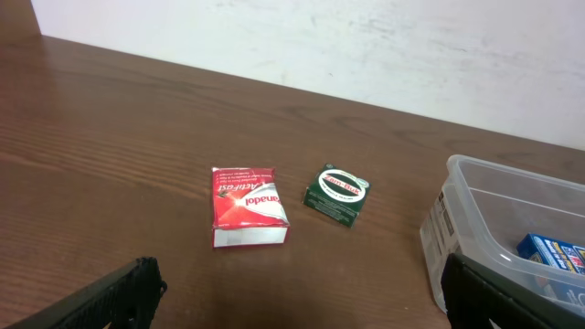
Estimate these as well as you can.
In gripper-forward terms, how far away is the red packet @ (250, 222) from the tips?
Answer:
14.6 cm
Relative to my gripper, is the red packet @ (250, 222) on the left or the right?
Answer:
left
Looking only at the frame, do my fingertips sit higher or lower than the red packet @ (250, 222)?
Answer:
lower
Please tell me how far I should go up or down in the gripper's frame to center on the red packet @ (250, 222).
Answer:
down by 9.2 cm
